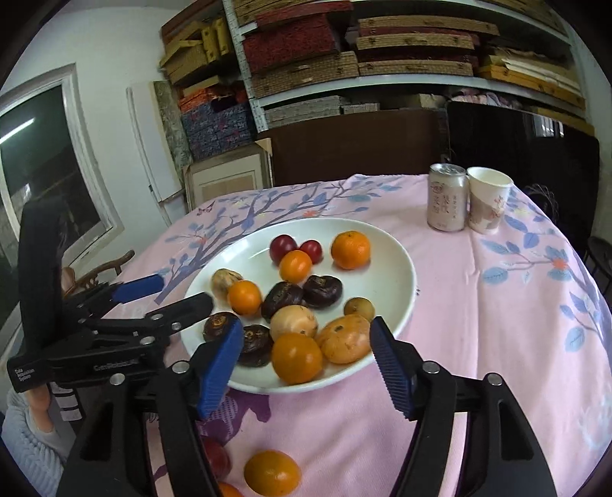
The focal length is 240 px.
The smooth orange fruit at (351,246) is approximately 45 millimeters in width.
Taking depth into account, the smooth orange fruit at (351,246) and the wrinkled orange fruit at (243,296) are 128 millimeters apart.
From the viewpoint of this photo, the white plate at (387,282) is 240 millimeters away.
